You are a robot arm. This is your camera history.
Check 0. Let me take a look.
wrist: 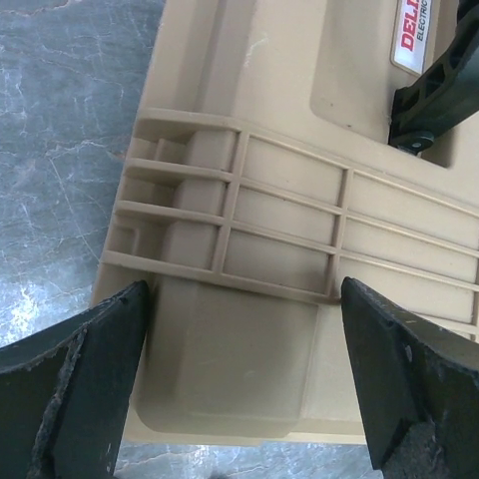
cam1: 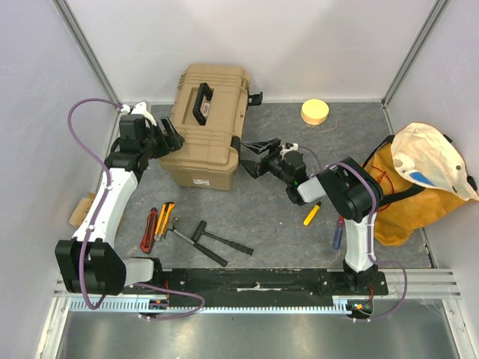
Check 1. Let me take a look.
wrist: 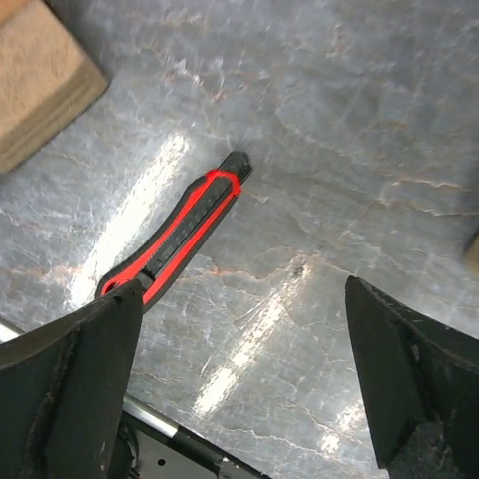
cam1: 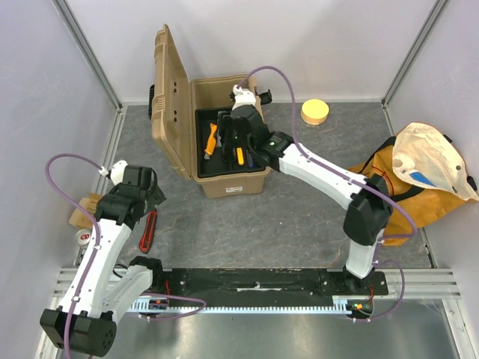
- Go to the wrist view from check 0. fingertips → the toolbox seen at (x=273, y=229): 2.6cm.
